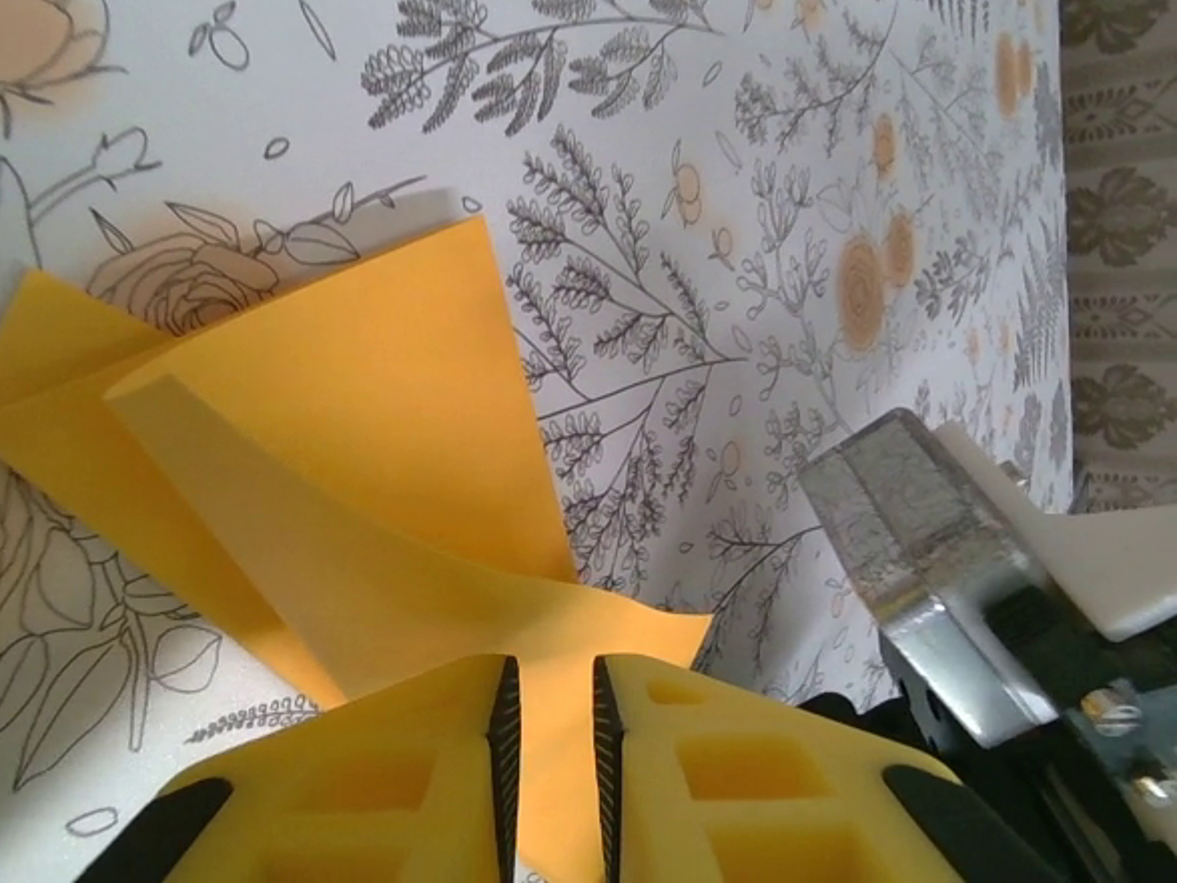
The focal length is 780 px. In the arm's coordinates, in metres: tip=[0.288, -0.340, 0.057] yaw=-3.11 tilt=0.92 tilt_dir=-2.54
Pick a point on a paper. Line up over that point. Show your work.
Paper: pixel (359, 456)
Where the gripper would land: (381, 631)
Error right in the image ~ -0.002 m
Error up in the image ~ 0.026 m
Image right, in the arm's axes = (cos(yaw), sin(yaw)) = (cos(-3.11), sin(-3.11)) = (-1.000, -0.032)
Image up, in the arm's axes = (-sin(yaw), cos(yaw)) = (0.032, -1.000)
Move = error right * image right + error up * image up = -0.002 * (-1.000, -0.032) + 0.026 * (0.032, -1.000) = (0.003, -0.026) m
Goal = tip + move = (0.288, -0.340) + (0.003, -0.026) = (0.291, -0.366) m
Distance to move = sqrt(0.003**2 + (-0.026)**2) = 0.026 m
Lined up before moving (within 0.02 m)? 0.026 >= 0.02, so no
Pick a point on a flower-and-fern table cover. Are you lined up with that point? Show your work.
Flower-and-fern table cover: pixel (756, 151)
Where the gripper would land: (381, 631)
Error right in the image ~ 0.121 m
Error up in the image ~ 0.098 m
Image right, in the arm's axes = (cos(yaw), sin(yaw)) = (cos(-3.11), sin(-3.11)) = (-1.000, -0.032)
Image up, in the arm's axes = (-sin(yaw), cos(yaw)) = (0.032, -1.000)
Move = error right * image right + error up * image up = 0.121 * (-1.000, -0.032) + 0.098 * (0.032, -1.000) = (-0.118, -0.102) m
Goal = tip + move = (0.288, -0.340) + (-0.118, -0.102) = (0.170, -0.442) m
Distance to move = sqrt((-0.118)**2 + (-0.102)**2) = 0.156 m
Lined up (within 0.02 m)? 0.156 >= 0.02, so no
